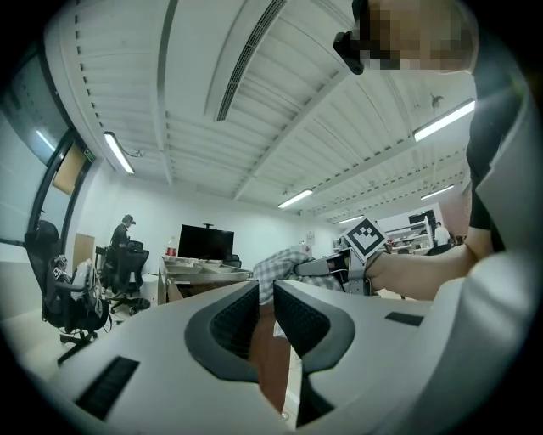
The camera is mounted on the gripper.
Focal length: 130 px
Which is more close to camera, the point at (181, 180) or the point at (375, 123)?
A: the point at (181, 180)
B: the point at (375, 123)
B: the point at (375, 123)
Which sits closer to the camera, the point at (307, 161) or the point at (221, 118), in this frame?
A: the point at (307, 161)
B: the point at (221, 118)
B: the point at (221, 118)
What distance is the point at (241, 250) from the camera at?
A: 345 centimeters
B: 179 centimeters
A: 345 centimeters
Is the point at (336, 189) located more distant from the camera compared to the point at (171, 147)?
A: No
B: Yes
B: Yes
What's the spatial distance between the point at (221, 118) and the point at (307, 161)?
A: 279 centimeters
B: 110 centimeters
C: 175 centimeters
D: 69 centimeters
C: 175 centimeters
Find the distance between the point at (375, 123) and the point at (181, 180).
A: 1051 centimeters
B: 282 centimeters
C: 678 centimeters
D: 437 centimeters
D: 437 centimeters
